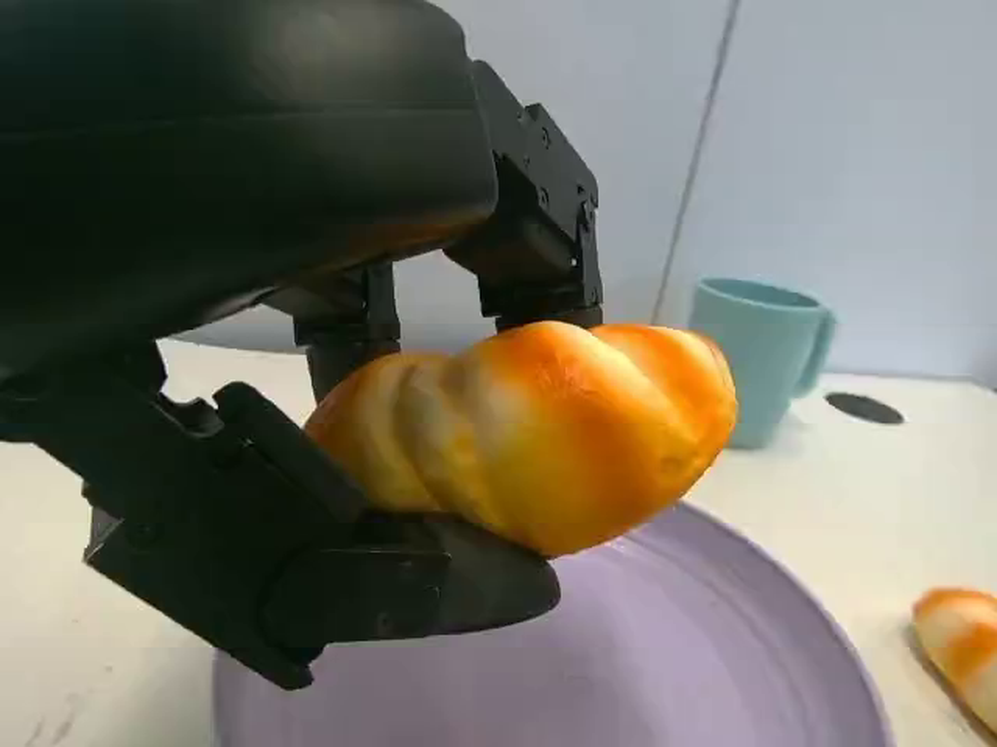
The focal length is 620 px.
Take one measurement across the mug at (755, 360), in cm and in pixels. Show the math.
Real span ≈ 11.1 cm
Opposite edges: (740, 449), (769, 284)
Span in pixels = sqrt((769 - 740)^2 + (449 - 284)^2) = 168 px
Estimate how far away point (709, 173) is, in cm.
45.5
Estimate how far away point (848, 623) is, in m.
0.250
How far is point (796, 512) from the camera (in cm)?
32.7
